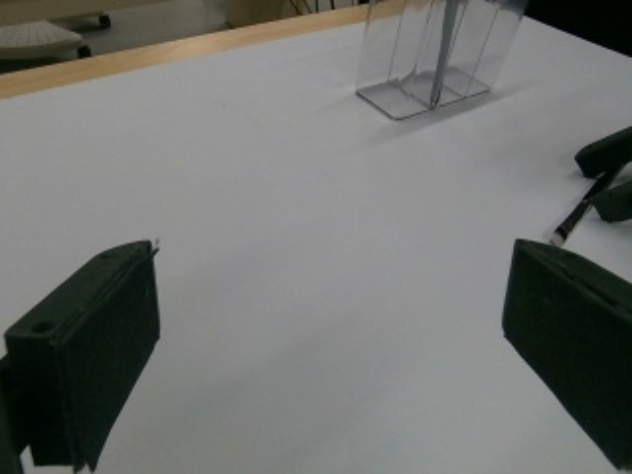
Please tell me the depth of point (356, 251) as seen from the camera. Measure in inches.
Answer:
10.2 in
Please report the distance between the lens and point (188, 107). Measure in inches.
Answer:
14.0 in
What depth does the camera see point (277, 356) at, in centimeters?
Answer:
20.6 cm
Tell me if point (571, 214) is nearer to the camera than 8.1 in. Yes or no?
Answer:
no
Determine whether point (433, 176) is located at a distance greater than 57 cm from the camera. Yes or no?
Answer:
no
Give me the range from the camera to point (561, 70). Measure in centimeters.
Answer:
46.4 cm
